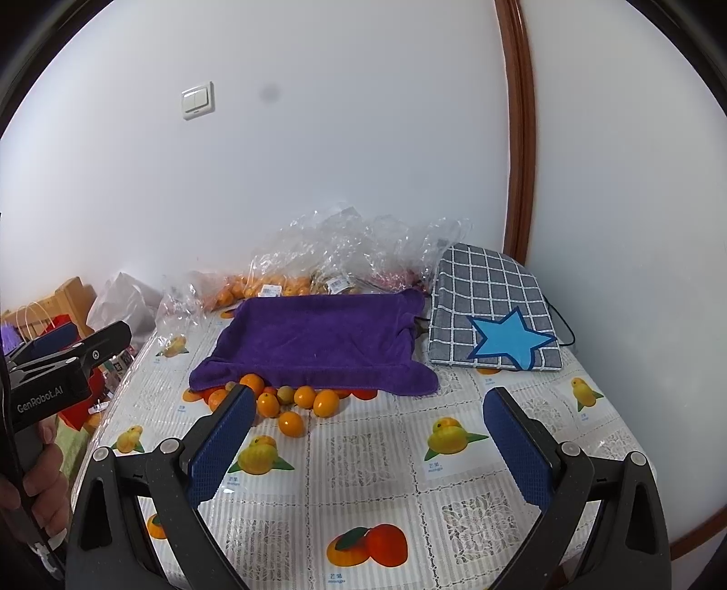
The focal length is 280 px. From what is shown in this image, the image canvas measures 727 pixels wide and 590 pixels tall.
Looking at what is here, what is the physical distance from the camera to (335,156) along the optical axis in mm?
583

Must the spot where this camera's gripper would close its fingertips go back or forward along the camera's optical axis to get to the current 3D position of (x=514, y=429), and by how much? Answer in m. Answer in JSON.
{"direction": "back", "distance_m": 0.046}

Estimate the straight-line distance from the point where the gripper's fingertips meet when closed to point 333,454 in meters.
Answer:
0.240

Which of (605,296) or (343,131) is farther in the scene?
(343,131)

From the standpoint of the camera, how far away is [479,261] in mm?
583

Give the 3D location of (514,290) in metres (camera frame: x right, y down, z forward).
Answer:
(0.303, -0.038, 0.527)

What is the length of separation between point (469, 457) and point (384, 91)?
72.3 centimetres

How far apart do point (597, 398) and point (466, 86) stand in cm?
73.2

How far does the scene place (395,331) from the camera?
476 millimetres

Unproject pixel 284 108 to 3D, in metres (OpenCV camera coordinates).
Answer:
(-0.195, -0.462, 0.503)

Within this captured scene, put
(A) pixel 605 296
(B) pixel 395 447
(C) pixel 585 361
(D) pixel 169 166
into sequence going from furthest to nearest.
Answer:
(D) pixel 169 166 → (C) pixel 585 361 → (A) pixel 605 296 → (B) pixel 395 447

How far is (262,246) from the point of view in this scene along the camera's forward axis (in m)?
0.633

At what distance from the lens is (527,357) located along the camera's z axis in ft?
1.301

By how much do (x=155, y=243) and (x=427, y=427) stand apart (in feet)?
2.710

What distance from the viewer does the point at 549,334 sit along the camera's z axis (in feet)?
1.403

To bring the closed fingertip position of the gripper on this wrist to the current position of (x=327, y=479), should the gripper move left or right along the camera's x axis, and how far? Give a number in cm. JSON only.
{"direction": "left", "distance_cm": 5.0}

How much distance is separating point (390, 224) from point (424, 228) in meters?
0.076

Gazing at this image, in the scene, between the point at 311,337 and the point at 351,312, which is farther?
the point at 351,312

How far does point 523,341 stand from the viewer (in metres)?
0.430

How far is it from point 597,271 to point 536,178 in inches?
12.03

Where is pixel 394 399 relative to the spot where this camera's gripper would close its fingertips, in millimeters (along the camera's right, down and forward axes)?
(35, 94, 258)

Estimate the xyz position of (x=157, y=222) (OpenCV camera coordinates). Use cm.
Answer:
(-59.2, -24.3, 59.2)

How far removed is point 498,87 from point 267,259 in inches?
29.55

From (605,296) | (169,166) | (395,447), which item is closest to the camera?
(395,447)

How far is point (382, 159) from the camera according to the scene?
598 millimetres

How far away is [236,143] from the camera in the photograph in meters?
0.529
